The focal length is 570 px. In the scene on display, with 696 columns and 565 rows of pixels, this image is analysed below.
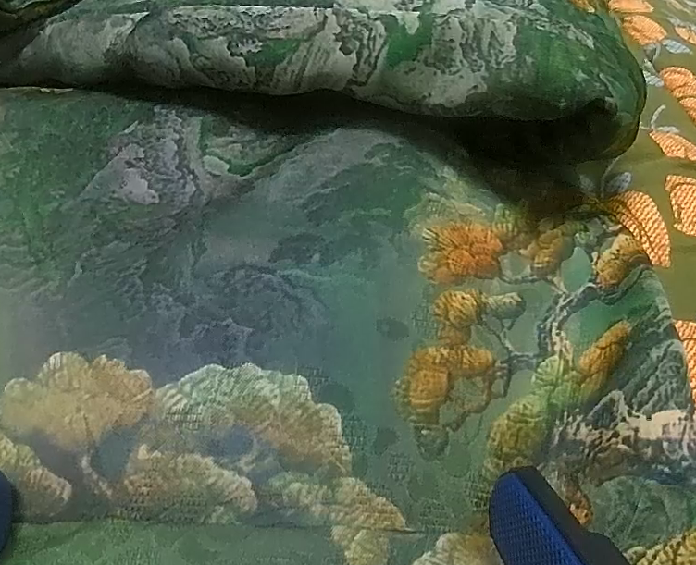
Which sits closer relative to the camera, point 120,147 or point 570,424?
point 570,424

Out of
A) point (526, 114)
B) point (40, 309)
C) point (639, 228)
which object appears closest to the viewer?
point (40, 309)

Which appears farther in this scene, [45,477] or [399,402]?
[399,402]

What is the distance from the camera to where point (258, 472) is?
0.096 metres

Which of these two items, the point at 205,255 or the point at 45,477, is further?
the point at 205,255

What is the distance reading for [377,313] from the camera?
0.390 feet

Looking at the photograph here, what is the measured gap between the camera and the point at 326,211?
13.3cm

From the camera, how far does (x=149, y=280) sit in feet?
0.386

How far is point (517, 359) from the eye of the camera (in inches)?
4.72

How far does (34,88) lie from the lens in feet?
0.523

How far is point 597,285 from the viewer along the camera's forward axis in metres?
0.135

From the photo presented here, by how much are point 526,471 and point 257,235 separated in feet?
0.252

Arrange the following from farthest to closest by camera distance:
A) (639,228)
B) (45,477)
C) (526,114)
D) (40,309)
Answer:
(639,228) > (526,114) > (40,309) > (45,477)

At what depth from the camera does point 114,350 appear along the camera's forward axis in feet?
0.346

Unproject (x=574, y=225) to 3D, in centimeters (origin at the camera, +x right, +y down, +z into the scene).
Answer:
(6.4, -1.6, 15.1)

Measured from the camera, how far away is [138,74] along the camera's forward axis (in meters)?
0.156

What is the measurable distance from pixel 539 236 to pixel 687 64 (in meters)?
0.234

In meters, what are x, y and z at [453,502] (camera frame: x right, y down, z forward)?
(0.021, 0.041, 0.100)

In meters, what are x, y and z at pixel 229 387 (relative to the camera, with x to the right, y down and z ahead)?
(-0.022, 0.020, 0.105)

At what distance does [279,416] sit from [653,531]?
7.9cm

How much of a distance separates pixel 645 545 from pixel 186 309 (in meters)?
0.106

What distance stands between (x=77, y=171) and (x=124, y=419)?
75 millimetres

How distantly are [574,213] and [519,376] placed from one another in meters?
0.062
